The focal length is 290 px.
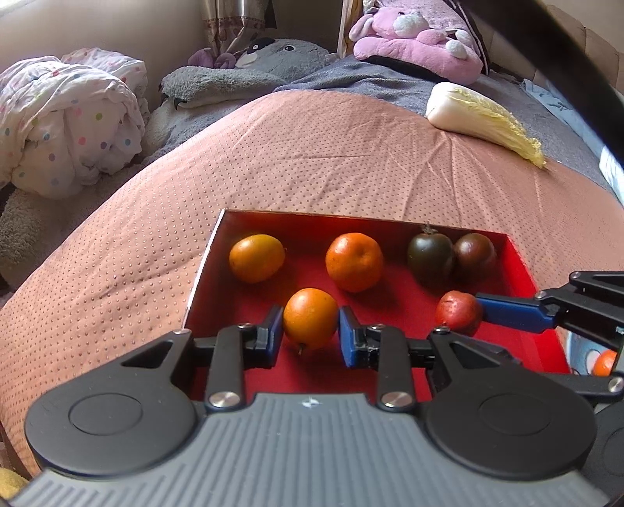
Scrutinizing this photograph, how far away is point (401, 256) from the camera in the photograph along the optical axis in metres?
0.227

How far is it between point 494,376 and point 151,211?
0.267 meters

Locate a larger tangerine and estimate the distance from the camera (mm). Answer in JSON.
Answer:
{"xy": [354, 262], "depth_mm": 186}

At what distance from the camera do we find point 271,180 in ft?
0.919

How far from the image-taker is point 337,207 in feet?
0.873

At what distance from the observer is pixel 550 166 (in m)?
0.372

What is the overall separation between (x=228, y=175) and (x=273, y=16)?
6.231ft

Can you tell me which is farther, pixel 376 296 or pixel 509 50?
pixel 509 50

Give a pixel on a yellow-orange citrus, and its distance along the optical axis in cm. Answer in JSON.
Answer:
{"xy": [256, 258], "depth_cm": 18.6}

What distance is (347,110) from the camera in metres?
0.403

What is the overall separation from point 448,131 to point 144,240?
1.506 feet

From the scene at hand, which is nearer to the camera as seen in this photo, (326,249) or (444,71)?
(326,249)

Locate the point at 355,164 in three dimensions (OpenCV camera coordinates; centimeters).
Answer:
(4.8, -9.1, 31.5)

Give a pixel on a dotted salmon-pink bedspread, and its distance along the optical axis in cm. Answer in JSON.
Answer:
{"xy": [312, 156], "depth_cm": 31.4}

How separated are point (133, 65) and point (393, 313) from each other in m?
0.932

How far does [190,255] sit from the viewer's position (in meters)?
0.207

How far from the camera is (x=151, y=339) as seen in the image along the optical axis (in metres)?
0.159

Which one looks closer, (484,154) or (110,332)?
(110,332)

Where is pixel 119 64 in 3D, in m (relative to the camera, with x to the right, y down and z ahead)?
(-0.566, -0.533, 0.590)

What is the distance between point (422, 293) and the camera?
207 mm

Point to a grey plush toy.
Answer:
[250, 70]

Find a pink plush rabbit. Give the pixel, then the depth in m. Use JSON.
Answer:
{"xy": [413, 39], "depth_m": 0.623}

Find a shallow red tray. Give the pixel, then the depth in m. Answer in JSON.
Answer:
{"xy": [519, 265], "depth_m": 0.198}
